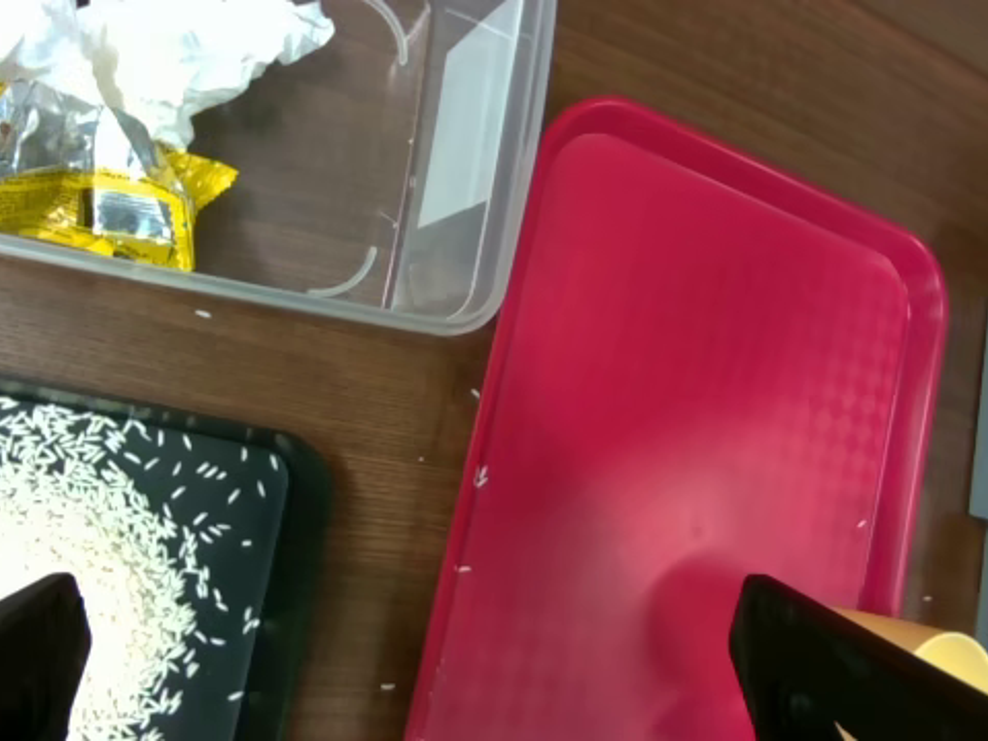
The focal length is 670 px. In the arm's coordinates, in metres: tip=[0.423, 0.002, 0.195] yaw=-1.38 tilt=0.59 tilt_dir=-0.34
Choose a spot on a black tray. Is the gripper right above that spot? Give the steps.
Black tray: pixel (287, 626)
Going straight down, the gripper lands at: (260, 468)
Gap right in the image ≈ 0.012 m
Gap up in the image ≈ -0.069 m
Image right, in the arm's axes = (cos(yaw), sin(yaw)) = (cos(-1.38), sin(-1.38)) = (0.190, -0.982)
Image up, in the arm's axes = (-sin(yaw), cos(yaw)) = (0.982, 0.190)
Move = gap right × image right + gap up × image up = 0.012 × (0.190, -0.982) + (-0.069) × (0.982, 0.190) = (-0.065, -0.025) m
Target = tip + move = (0.423, 0.002) + (-0.065, -0.025) = (0.358, -0.023) m
Distance to move = √((-0.065)² + (-0.025)²) = 0.070 m
Lined up (within 0.02 m)? 0.070 ≥ 0.02, so no
